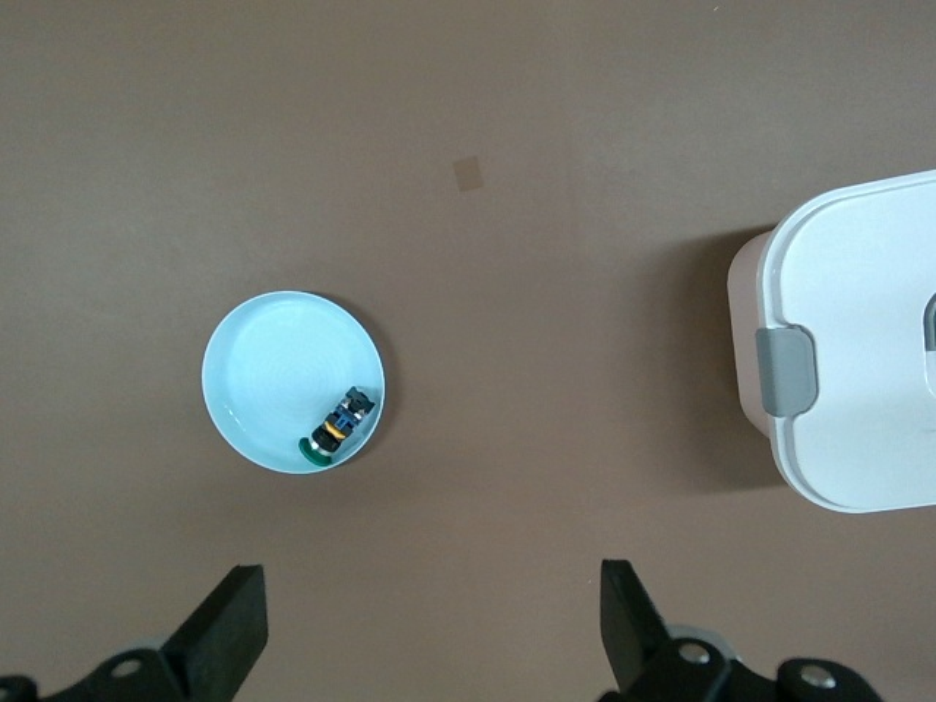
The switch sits 544 mm from the camera.
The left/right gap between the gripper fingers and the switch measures 122 mm to the left.
